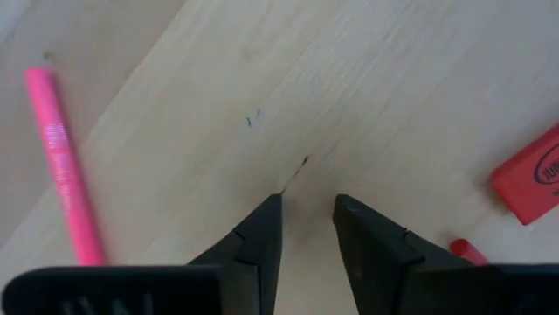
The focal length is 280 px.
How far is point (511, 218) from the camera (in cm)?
9.1
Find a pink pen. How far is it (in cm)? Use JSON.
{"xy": [65, 166], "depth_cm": 9.4}
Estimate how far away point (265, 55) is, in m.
0.09
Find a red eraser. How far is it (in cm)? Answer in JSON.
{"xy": [528, 178], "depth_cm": 8.8}
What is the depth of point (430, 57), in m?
0.09
